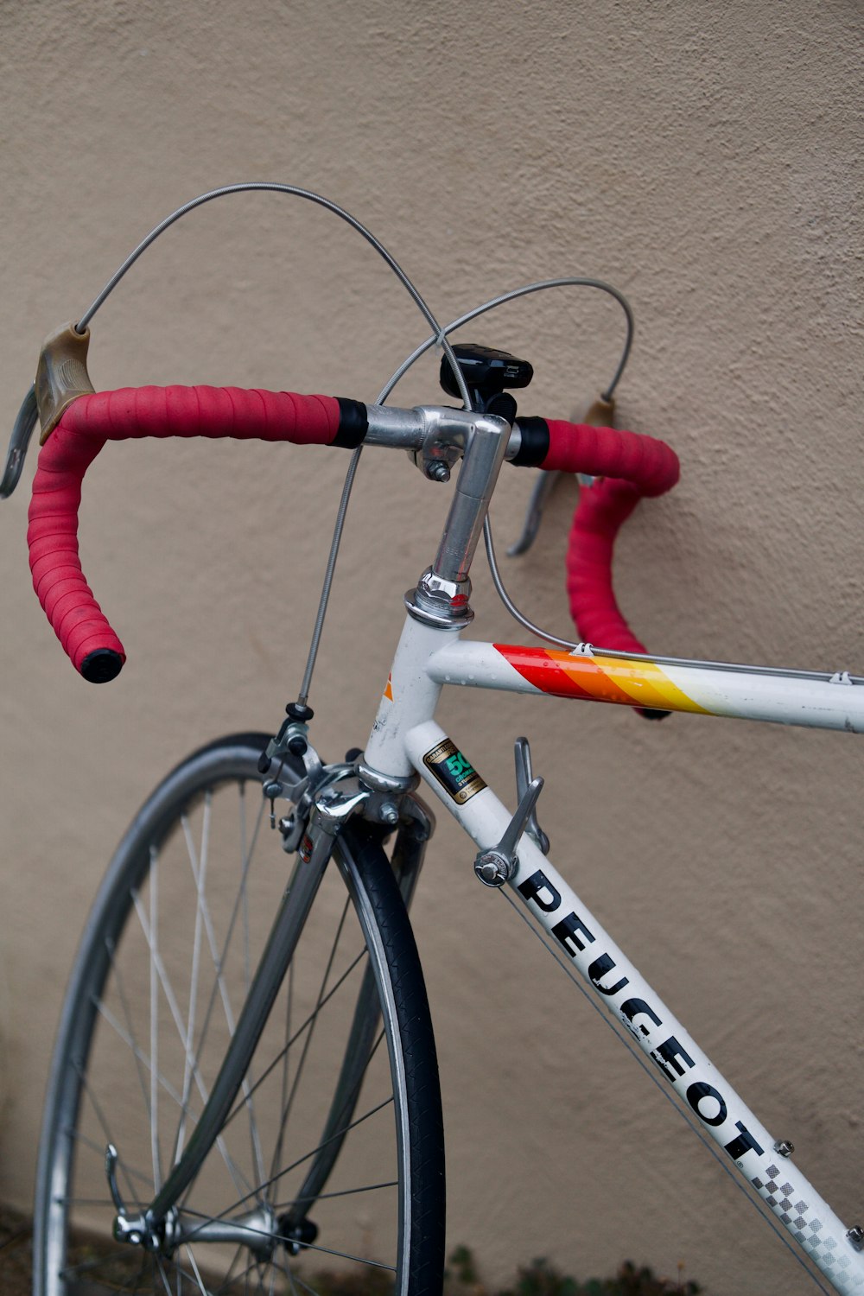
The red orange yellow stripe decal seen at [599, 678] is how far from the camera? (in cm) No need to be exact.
The depth is 71 centimeters.
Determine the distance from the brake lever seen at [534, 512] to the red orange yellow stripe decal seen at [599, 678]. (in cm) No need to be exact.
27 centimeters or so.
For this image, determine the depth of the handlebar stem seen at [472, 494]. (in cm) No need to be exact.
It's about 72 centimeters away.
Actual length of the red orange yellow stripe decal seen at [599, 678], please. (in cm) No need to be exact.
Around 11 centimeters, longest side.
